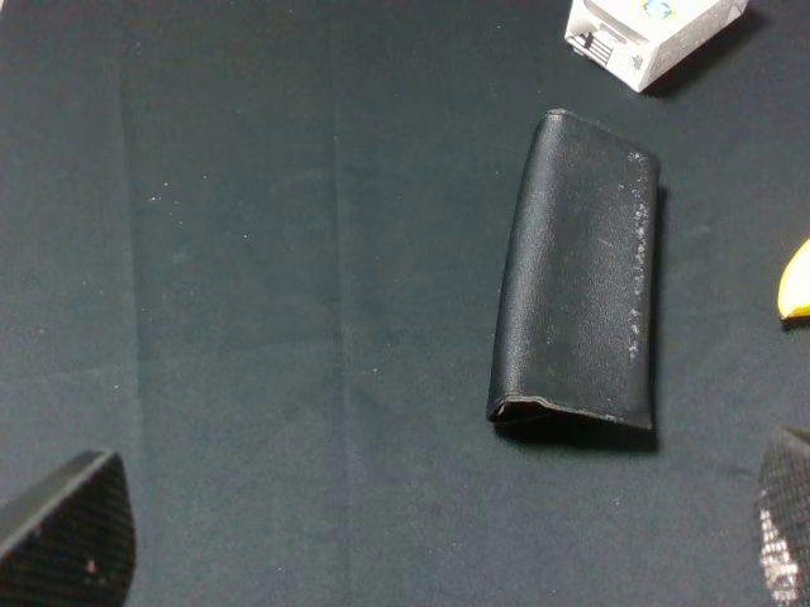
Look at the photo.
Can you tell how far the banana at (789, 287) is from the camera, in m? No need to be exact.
0.39 metres.
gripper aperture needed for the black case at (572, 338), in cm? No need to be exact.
7 centimetres.
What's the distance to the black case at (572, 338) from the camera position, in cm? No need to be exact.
36 centimetres.
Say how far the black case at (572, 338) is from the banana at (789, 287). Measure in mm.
119 millimetres.
